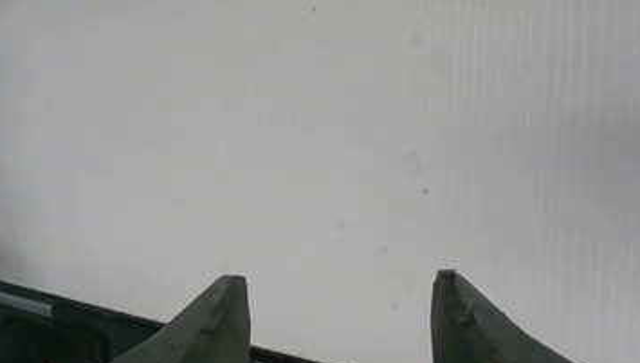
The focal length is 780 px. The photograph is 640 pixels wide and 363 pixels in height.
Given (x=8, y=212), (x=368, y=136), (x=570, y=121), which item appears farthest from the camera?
(x=8, y=212)

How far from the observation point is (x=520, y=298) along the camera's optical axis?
1.153 ft

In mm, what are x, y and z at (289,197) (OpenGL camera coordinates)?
(-17, -8, -423)

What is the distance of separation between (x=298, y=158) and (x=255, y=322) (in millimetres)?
108

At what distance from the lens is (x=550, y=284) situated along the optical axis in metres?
0.340

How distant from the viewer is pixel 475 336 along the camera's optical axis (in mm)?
104

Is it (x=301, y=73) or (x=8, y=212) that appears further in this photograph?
(x=8, y=212)

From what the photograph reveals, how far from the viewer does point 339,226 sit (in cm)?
40.6

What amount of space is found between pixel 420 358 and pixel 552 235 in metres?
0.099

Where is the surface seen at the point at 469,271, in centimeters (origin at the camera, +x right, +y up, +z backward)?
(7.0, -4.2, -36.4)

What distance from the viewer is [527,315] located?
0.350 m

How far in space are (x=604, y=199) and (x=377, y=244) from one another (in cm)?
11.9

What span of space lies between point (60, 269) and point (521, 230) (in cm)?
36.0

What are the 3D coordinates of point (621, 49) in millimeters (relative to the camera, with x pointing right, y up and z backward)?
(120, 53, -306)

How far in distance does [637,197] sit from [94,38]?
34.4 centimetres

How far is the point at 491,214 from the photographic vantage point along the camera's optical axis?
1.156ft

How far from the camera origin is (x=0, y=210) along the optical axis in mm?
599

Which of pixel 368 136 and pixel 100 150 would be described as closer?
pixel 368 136

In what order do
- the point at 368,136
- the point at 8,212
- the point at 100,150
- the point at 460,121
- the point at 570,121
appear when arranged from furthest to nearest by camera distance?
the point at 8,212 > the point at 100,150 > the point at 368,136 > the point at 460,121 > the point at 570,121

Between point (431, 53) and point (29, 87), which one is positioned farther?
point (29, 87)

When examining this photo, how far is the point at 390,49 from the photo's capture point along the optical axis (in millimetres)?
369

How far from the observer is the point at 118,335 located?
1.763ft

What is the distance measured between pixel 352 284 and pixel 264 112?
10.4 centimetres
